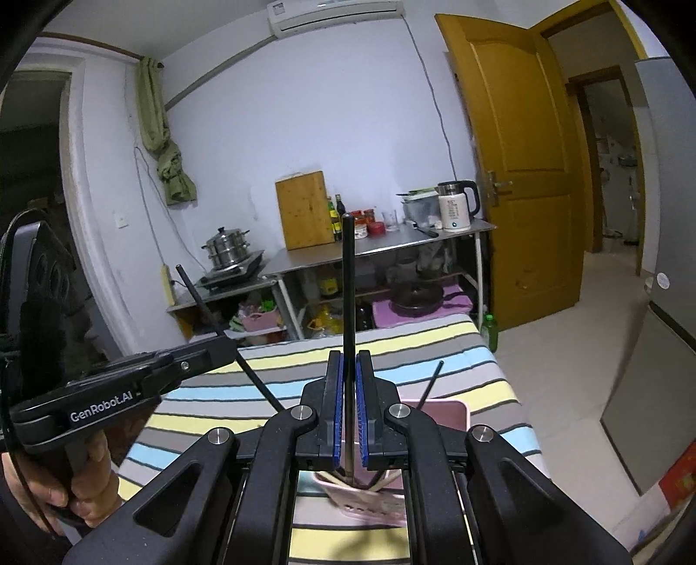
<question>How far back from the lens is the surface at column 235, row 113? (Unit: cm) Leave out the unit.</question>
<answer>134.8</answer>
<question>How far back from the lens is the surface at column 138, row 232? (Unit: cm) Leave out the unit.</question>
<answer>114.7</answer>
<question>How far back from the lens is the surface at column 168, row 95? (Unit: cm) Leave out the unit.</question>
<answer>120.9</answer>
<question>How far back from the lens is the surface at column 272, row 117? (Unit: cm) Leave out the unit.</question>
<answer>137.4</answer>
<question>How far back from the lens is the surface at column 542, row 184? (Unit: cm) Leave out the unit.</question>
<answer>113.0</answer>
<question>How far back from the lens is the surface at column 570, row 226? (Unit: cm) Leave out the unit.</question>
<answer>122.2</answer>
